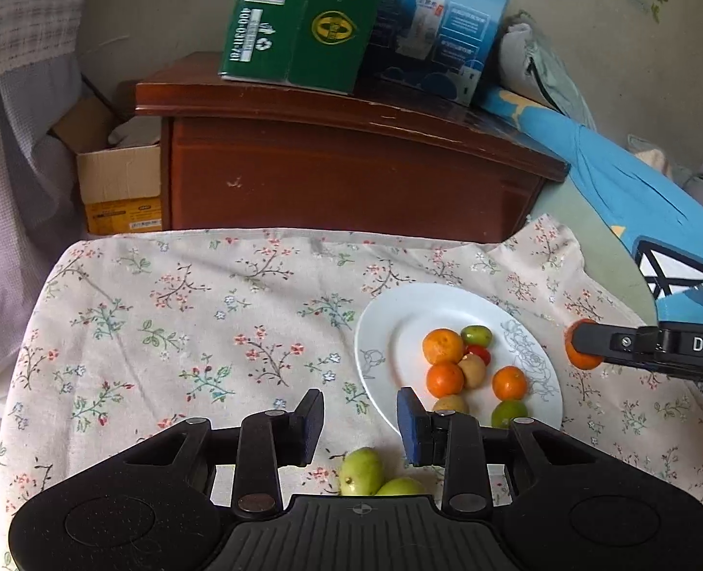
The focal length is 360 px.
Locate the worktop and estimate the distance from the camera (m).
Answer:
[193, 315], 0.281 m
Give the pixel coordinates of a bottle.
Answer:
Not found
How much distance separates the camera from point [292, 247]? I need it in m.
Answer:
Approximately 0.363 m
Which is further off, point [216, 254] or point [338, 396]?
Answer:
Point [216, 254]
